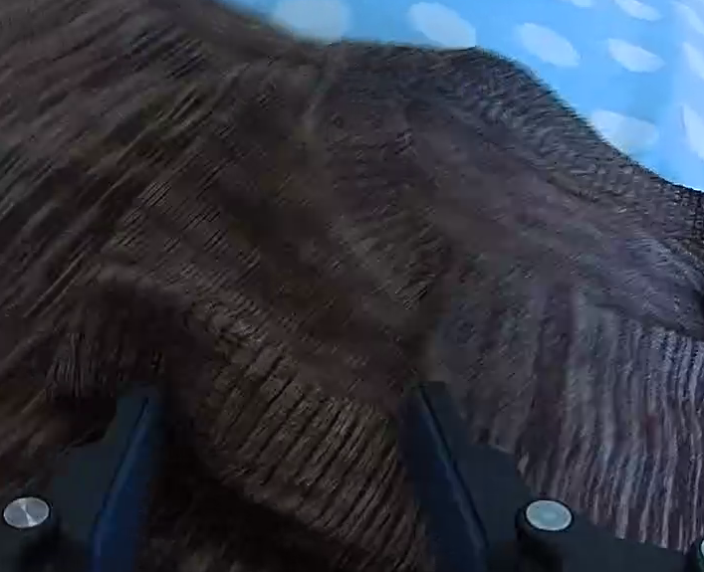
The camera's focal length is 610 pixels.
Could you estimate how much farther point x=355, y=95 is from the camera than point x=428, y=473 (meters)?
0.078

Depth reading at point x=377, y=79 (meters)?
0.181

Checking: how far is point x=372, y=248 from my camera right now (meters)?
0.148

